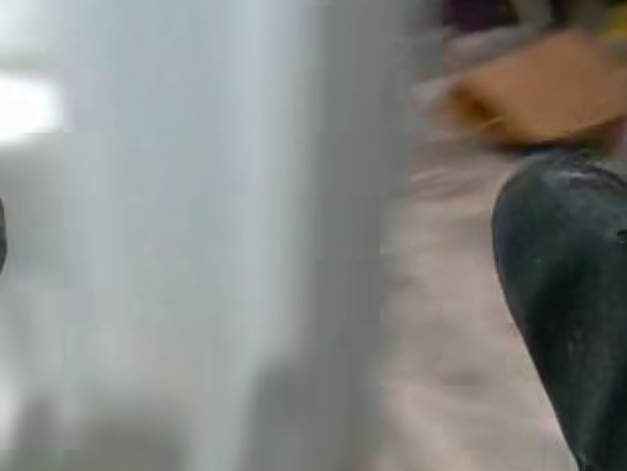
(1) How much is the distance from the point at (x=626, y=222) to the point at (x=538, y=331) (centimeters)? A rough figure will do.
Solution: 2 cm.
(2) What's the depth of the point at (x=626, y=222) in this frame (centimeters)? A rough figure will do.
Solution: 9 cm.
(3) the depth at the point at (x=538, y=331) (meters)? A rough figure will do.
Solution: 0.10 m.
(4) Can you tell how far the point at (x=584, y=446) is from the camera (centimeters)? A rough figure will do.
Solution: 9 cm.
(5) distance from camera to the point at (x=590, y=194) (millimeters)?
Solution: 94 mm.
